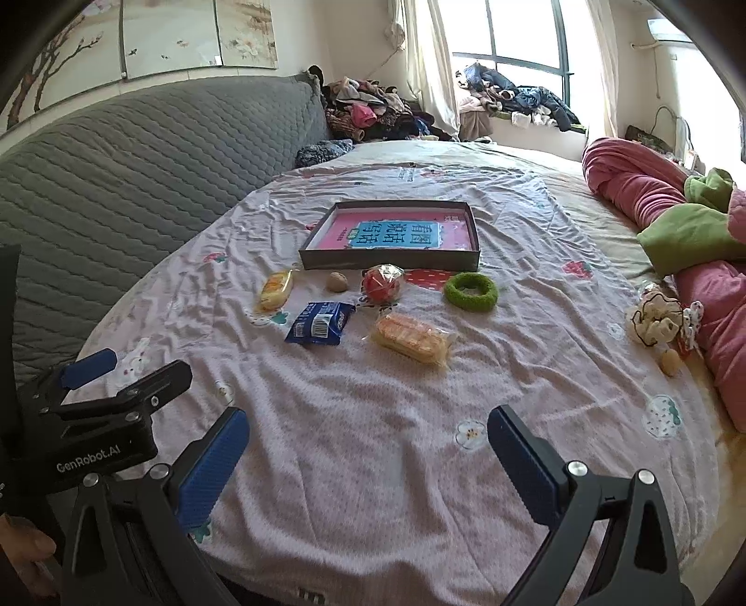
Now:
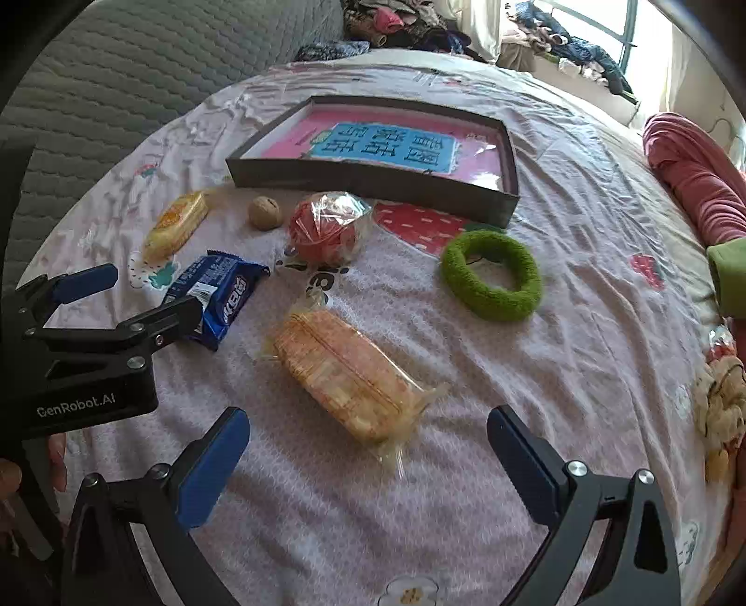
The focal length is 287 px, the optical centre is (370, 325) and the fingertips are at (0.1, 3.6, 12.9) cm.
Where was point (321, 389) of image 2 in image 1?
[404, 340]
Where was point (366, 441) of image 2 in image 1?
[427, 358]
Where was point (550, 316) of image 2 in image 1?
[506, 305]
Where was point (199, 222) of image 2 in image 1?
[290, 290]
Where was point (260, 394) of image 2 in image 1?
[370, 357]
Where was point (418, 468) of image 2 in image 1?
[455, 372]
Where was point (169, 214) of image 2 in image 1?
[271, 283]
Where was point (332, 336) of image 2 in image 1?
[403, 321]
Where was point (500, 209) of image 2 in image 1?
[471, 261]
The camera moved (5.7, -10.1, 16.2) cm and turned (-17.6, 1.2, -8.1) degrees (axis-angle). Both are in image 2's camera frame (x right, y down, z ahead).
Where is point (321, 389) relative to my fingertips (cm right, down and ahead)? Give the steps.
In image 1: (404, 340)
Lens distortion: small
Corrected for the turn = (404, 340) rotated by (17.6, -1.2, 8.1) degrees = (403, 255)
Shift in y = 255 - 389 = -134 px
Pixels from centre = 255 - 325 = -70 px
Depth = (focal length * move down - pixels from centre * move ahead) / shift = (287 * (-10.1) - (-70) * 16.2) / (-134) = (-2898.7 - (-1134)) / (-134) = -1764.7 / (-134) = 13.2 cm
Right of the camera = (x - centre x) * depth / focal length = (321 - 370) * 13.2 / 287 = -2.3 cm
Down from the camera = (y - centre y) * depth / focal length = (389 - 325) * 13.2 / 287 = 2.9 cm
From the fingertips = (right, down, depth) - fingertips = (-2.3, 2.9, 13.2) - (0.1, 3.6, 12.9) = (-2.4, -0.7, 0.3) cm
Is that point where the fingertips would close? maybe
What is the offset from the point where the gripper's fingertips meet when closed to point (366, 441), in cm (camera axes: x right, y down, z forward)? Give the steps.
In image 1: (427, 358)
Lens distortion: small
Corrected for the turn = (427, 358) rotated by (17.6, -1.2, 8.1) degrees = (422, 277)
Shift in y = 277 - 441 = -164 px
Pixels from centre = 277 - 325 = -48 px
Depth = (focal length * move down - pixels from centre * move ahead) / shift = (287 * (-10.1) - (-48) * 16.2) / (-164) = (-2898.7 - (-777.6)) / (-164) = -2121.1 / (-164) = 12.9 cm
Right of the camera: about -0.2 cm
Down from the camera: about 5.5 cm
From the fingertips = (right, down, depth) - fingertips = (-0.2, 5.5, 12.9) - (0.1, 3.6, 12.9) = (-0.3, 1.9, 0.0) cm
Is that point where the fingertips would close? maybe
